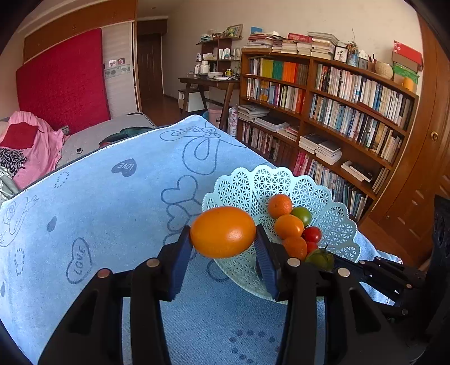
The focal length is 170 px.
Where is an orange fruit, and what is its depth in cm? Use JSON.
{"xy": [222, 232], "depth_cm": 10.2}
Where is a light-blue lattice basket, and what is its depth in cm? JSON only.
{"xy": [247, 190], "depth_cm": 27.2}
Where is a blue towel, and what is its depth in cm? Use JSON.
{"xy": [108, 209], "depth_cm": 26.1}
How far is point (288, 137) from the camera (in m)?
1.434
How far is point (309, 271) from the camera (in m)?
0.068
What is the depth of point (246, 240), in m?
0.105
